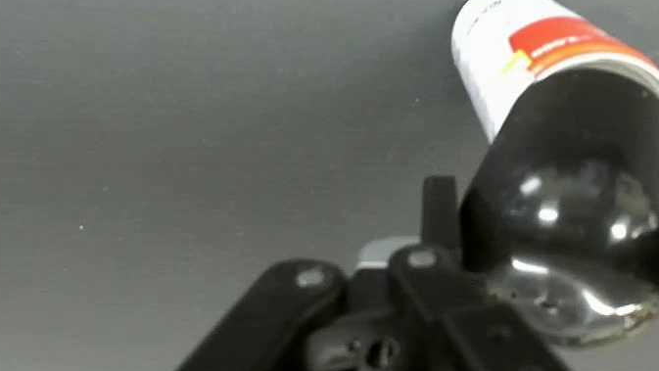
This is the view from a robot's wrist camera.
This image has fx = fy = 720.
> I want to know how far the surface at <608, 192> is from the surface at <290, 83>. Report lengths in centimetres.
21.5 cm.
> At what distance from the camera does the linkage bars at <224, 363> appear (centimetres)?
10.0 cm.
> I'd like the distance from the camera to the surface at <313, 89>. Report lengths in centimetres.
33.8 cm.
